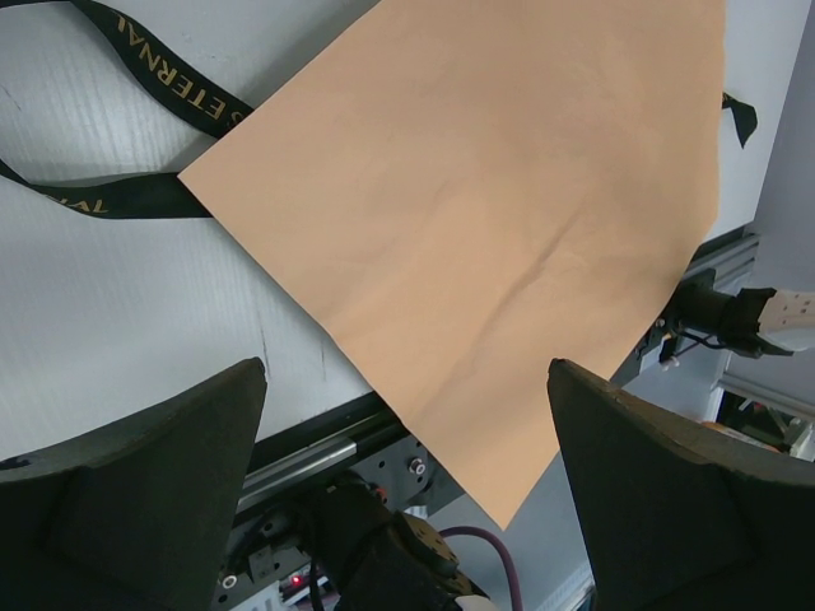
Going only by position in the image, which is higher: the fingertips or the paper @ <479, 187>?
In the image, the paper @ <479, 187> appears higher than the fingertips.
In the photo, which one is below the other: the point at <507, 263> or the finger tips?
The finger tips appear below the point at <507, 263> in the photo.
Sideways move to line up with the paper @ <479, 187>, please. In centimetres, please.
Approximately 5.5 centimetres right.
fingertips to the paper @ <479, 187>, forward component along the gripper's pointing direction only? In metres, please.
About 0.241 metres along the axis.
